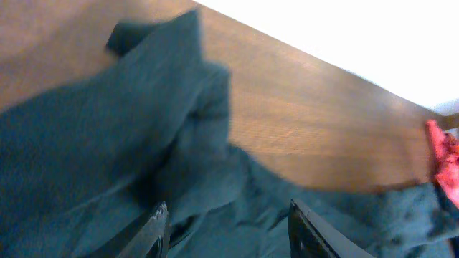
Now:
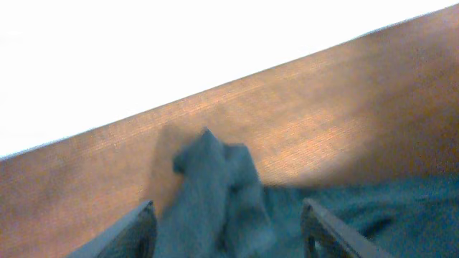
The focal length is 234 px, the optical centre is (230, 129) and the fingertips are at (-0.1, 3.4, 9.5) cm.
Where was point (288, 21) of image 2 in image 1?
out of view
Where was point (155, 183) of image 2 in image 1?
[65, 52]
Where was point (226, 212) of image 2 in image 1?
[175, 139]
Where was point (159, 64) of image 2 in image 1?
out of view
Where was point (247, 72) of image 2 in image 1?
[256, 25]
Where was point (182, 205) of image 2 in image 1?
[109, 95]
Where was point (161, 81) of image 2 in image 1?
out of view
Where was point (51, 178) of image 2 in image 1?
out of view
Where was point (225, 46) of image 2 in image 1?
out of view
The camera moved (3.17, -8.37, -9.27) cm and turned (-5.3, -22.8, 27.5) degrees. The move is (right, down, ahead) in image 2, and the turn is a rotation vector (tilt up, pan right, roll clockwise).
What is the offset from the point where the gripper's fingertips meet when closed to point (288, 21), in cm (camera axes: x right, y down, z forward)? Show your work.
Match in image 1: out of view, so can't triangulate
Depth by eye ≈ 27.3 cm
Right of the camera ≈ 6.9 cm
Down from the camera ≈ -12.7 cm
From the fingertips = (right, down, depth) - fingertips = (6.9, -12.7, 27.3) - (-0.1, 3.4, 9.5) = (7.0, -16.1, 17.8) cm
Between the fingers? no
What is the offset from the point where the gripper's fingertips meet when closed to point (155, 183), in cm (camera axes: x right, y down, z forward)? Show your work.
Match in image 1: (65, 52)
Lens distortion: small
Without the rotation = (65, 52) rotated by (5.3, 22.8, -27.5) degrees = (157, 97)
Shift in y = 97 - 183 = -86 px
Pixels from centre = 97 - 129 = -32 px
Depth = (focal length * move down - pixels from centre * move ahead) / shift = (234 * (-8.37) - (-32) * (-9.27)) / (-86) = (-1958.58 - 296.64) / (-86) = -2255.22 / (-86) = 26.2 cm
Right of the camera = (x - centre x) * depth / focal length = (155 - 230) * 26.2 / 234 = -8.4 cm
Down from the camera = (y - centre y) * depth / focal length = (183 - 129) * 26.2 / 234 = 6.0 cm
From the fingertips = (right, down, depth) - fingertips = (-8.4, 6.0, 26.2) - (-0.1, 3.4, 9.5) = (-8.3, 2.6, 16.7) cm
Between the fingers? no
